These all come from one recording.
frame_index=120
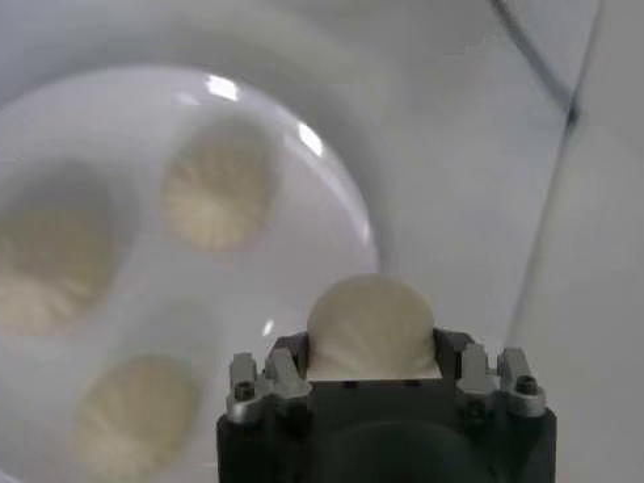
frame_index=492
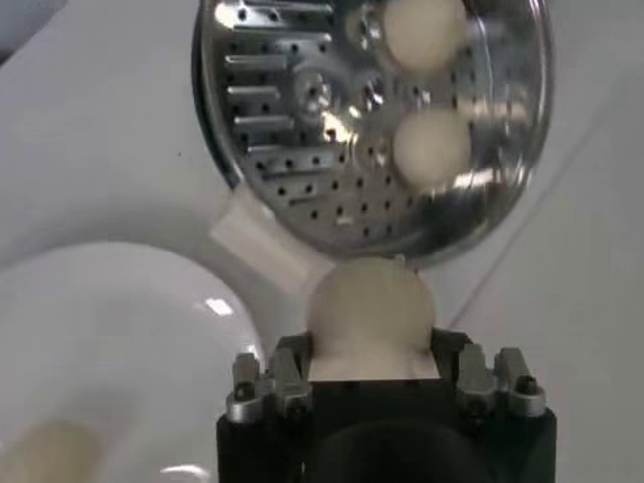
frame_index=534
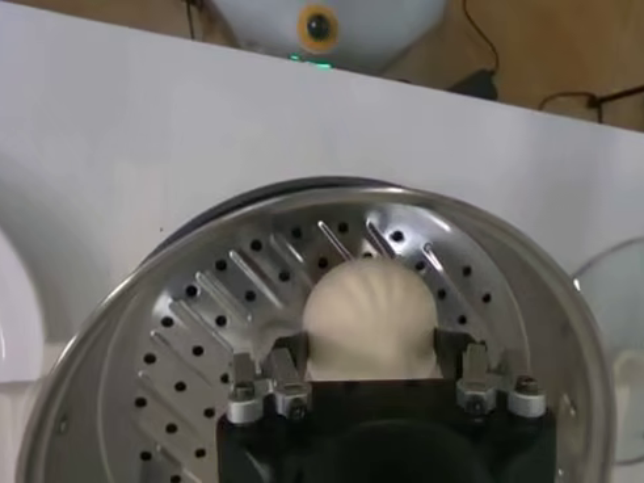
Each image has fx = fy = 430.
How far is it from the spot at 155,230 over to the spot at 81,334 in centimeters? around 22 centimetres
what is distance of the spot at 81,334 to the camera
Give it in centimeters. around 19 centimetres
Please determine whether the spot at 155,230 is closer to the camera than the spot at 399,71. yes
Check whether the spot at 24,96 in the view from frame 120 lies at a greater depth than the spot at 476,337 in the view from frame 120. no
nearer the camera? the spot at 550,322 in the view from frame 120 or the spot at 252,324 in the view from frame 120 the spot at 252,324 in the view from frame 120
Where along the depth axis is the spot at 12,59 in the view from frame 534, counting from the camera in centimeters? around 36 centimetres
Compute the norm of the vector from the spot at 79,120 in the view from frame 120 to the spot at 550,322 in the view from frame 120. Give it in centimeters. around 48 centimetres
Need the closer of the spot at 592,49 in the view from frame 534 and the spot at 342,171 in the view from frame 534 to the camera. the spot at 342,171 in the view from frame 534
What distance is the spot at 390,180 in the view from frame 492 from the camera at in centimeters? around 41 centimetres
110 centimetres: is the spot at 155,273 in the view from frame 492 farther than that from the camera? no
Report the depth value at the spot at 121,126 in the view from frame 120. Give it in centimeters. around 32 centimetres
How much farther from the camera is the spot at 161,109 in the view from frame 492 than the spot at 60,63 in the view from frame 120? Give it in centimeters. 15 centimetres
